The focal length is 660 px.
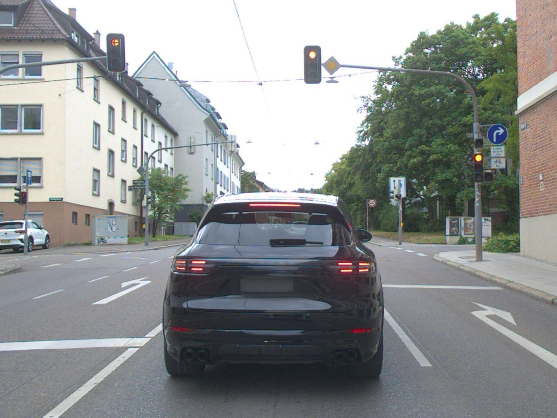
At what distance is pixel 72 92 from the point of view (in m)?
38.9

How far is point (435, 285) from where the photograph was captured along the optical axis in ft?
45.1

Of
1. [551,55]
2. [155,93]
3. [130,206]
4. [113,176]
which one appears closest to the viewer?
[551,55]

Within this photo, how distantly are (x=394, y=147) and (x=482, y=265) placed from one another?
88.8 feet

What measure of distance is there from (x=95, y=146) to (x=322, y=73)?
1073 inches

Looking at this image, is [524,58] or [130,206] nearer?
[524,58]

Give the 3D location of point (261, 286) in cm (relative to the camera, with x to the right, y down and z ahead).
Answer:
(-14, 60, 535)

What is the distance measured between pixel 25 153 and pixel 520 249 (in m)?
27.8

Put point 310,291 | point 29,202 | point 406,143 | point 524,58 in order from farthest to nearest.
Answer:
point 406,143, point 29,202, point 524,58, point 310,291

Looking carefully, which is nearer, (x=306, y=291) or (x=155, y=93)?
(x=306, y=291)

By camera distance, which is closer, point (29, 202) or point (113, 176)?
point (29, 202)

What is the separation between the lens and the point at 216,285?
5320mm

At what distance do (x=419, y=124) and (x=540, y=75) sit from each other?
2760 cm

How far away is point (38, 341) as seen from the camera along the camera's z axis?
813 centimetres

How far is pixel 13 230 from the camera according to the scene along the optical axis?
32971 millimetres

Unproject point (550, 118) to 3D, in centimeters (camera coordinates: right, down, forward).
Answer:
(730, -232, 1713)

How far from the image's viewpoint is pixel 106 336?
8.12 metres

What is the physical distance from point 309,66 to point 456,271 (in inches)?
276

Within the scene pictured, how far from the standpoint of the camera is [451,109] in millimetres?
46642

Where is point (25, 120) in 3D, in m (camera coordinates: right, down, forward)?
(-14.30, -4.79, 38.26)

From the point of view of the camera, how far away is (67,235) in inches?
1491

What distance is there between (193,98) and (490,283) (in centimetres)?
5759

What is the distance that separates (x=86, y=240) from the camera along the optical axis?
41.2 meters
